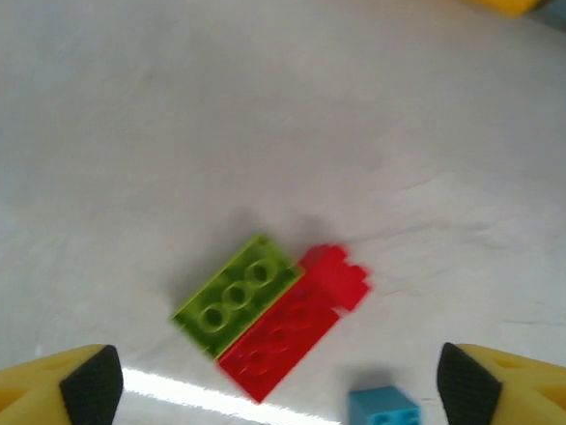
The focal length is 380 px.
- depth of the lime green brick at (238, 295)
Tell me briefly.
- Somewhere near 192 millimetres.
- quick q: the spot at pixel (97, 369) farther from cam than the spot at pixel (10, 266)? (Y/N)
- N.
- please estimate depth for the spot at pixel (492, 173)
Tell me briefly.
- 254 millimetres or so.
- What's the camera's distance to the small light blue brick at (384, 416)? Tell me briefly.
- 202 millimetres.
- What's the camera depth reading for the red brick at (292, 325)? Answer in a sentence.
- The depth is 196 millimetres.
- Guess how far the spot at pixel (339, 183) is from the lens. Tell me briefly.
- 229 millimetres from the camera.
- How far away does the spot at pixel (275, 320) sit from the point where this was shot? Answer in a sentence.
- Its depth is about 194 millimetres.
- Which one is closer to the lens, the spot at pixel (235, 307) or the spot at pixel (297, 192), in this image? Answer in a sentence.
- The spot at pixel (235, 307) is closer.
